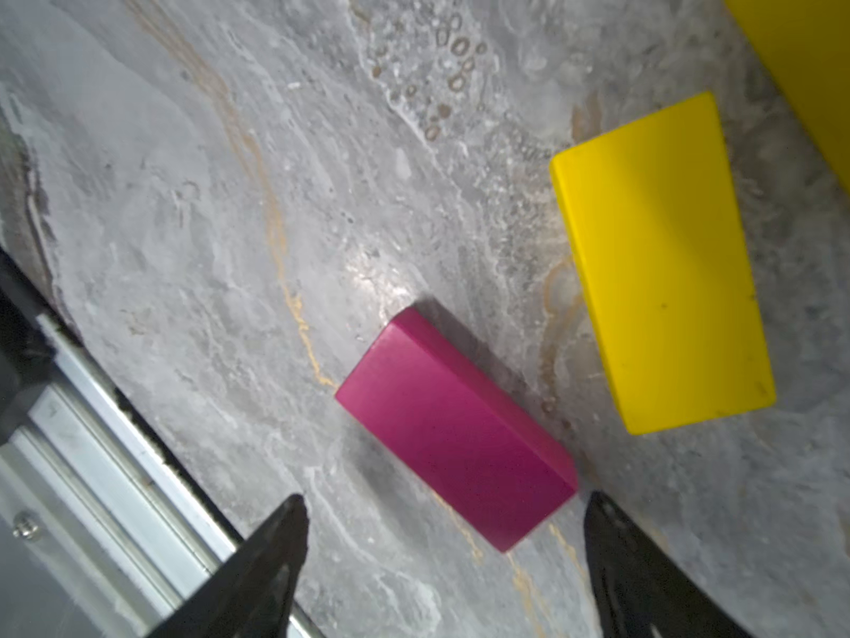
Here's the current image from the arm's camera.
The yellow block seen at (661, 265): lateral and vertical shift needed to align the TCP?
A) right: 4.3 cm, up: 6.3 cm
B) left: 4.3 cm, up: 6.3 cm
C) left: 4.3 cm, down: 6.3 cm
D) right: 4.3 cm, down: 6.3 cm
A

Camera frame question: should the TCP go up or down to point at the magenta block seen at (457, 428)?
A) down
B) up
B

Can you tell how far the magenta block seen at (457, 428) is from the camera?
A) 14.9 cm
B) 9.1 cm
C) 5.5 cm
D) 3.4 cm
B

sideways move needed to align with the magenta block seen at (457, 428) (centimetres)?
right: 0.1 cm

